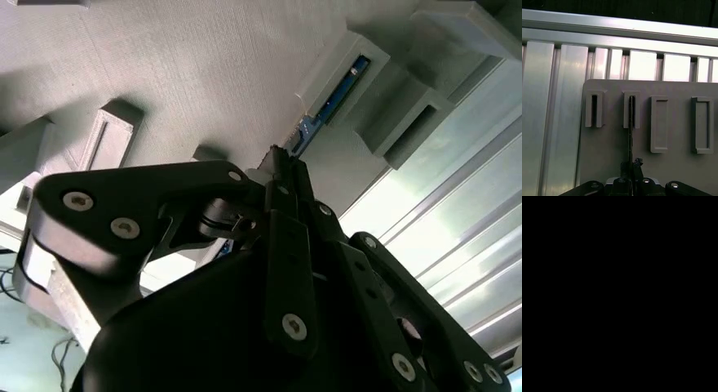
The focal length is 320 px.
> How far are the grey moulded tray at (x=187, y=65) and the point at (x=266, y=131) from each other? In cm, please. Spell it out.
five centimetres
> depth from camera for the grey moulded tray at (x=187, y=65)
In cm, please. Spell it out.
fifteen centimetres
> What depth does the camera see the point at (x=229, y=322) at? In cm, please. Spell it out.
seven centimetres
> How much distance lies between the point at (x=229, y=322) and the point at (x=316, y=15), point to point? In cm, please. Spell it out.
thirteen centimetres
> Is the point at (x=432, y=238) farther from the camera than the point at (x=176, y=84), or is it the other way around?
the point at (x=432, y=238)
